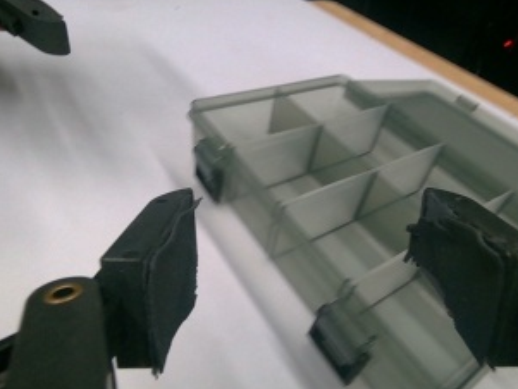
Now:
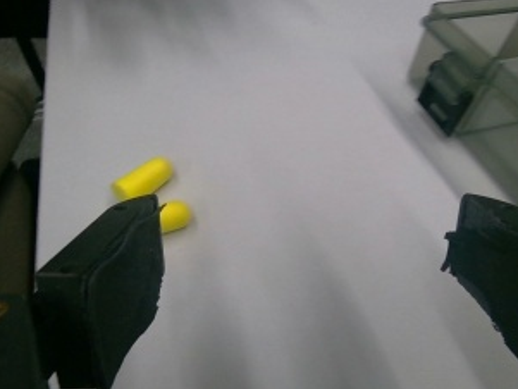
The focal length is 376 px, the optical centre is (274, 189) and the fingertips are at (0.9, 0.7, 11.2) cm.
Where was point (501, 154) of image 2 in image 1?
[260, 212]
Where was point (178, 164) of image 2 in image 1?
out of view
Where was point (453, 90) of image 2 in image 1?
[208, 168]
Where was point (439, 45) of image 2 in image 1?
[199, 132]
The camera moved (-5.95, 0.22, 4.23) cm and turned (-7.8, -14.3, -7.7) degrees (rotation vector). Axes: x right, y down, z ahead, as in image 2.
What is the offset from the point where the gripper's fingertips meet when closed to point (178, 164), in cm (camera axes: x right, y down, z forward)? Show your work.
Same point in image 1: out of view, so can't triangulate
Depth by eye ~ 16.5 cm
Right of the camera = (x - centre x) * depth / focal length = (178 - 274) * 16.5 / 376 = -4.2 cm
Down from the camera = (y - centre y) * depth / focal length = (164 - 189) * 16.5 / 376 = -1.1 cm
From the fingertips = (right, down, depth) - fingertips = (-4.2, -1.1, 16.5) - (0.9, 0.7, 11.2) = (-5.1, -1.8, 5.3) cm
If I closed now, would that point be between the fingertips? no
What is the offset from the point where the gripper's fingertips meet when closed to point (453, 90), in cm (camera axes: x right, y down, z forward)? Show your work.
Same point in image 1: (208, 168)
Lens distortion: small
Corrected for the turn = (208, 168) rotated by (7.8, 14.3, 7.7) degrees = (309, 114)
Shift in x = 309 - 453 = -144 px
Pixels from centre = 309 - 274 = 35 px
Depth = (focal length * move right - pixels from centre * move ahead) / shift = (376 * (-5.95) - 35 * 4.23) / (-144) = (-2237.2 - 148.05) / (-144) = -2385.25 / (-144) = 16.6 cm
Right of the camera = (x - centre x) * depth / focal length = (453 - 274) * 16.6 / 376 = 7.9 cm
Down from the camera = (y - centre y) * depth / focal length = (90 - 189) * 16.6 / 376 = -4.4 cm
From the fingertips = (right, down, depth) - fingertips = (7.9, -4.4, 16.6) - (0.9, 0.7, 11.2) = (7.0, -5.1, 5.4) cm
If I closed now, would that point be between the fingertips? no
